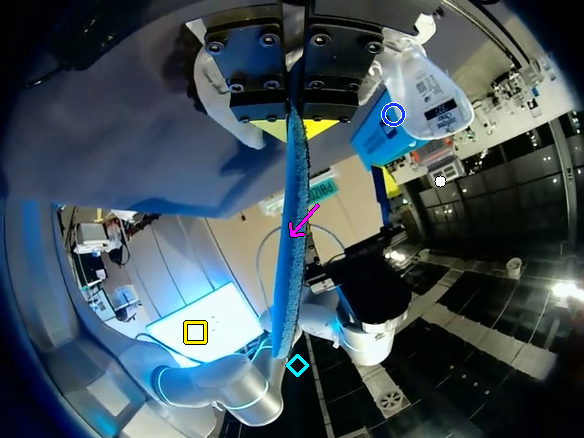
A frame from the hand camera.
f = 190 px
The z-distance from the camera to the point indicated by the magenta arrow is 7 cm.
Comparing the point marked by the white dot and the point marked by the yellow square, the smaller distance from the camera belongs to the point marked by the yellow square.
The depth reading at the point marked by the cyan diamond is 349 cm.
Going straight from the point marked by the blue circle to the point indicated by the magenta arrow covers 47 cm.
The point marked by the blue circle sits 38 cm from the camera.
